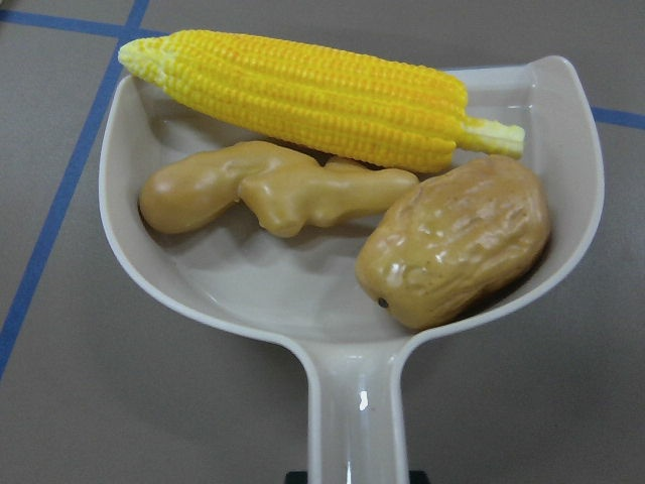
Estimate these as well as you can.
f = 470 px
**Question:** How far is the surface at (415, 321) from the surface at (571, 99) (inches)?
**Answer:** Just about 5.5in.

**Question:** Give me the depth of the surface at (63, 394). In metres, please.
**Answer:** That's 0.242m.

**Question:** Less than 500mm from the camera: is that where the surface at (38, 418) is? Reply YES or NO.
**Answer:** YES

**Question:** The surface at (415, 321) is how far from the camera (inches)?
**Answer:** Around 7.7in.

